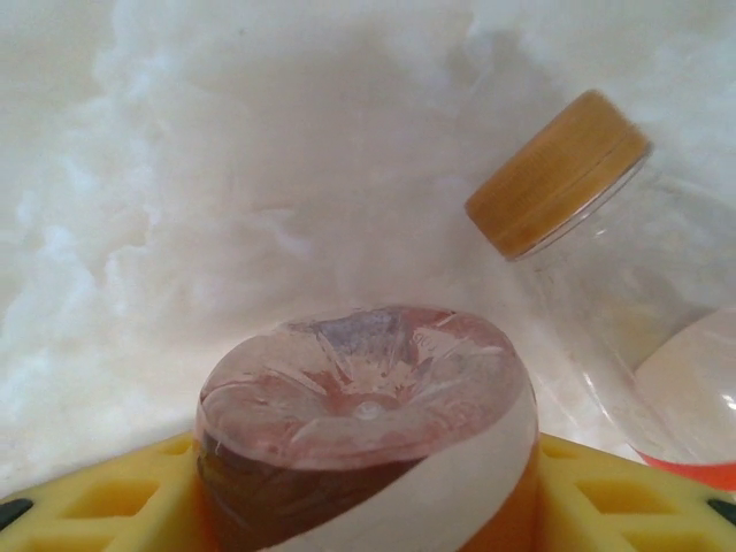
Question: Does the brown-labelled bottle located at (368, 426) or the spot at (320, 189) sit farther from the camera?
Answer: the spot at (320, 189)

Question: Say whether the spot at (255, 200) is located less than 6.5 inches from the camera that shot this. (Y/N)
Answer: Y

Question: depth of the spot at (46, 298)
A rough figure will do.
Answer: 5 inches

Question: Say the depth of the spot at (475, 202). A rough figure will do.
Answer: 4 inches

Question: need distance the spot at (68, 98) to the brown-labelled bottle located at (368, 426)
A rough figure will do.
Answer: 5 inches

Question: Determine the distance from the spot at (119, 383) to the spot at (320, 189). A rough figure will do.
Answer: 3 inches

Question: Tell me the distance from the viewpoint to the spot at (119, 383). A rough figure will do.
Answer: 5 inches

